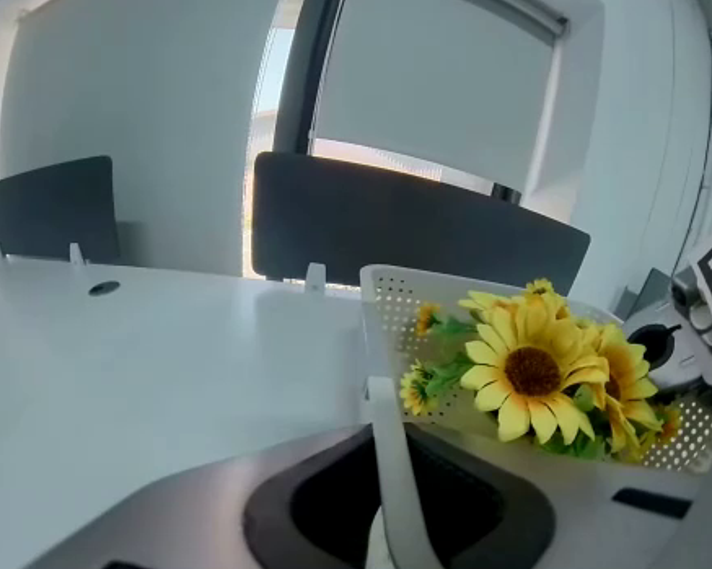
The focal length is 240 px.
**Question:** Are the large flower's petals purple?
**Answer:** No, they're yellow.

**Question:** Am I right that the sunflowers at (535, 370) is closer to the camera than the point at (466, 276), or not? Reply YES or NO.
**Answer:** YES

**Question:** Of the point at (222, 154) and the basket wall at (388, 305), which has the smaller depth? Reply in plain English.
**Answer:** That's the basket wall at (388, 305).

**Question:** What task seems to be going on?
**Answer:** The gripper seems to be handling a basket of artificial sunflowers on a white table.

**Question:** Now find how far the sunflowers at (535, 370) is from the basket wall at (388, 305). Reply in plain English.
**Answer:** Straight line: 14.6 centimetres.

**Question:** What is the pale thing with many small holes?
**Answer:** A plastic basket

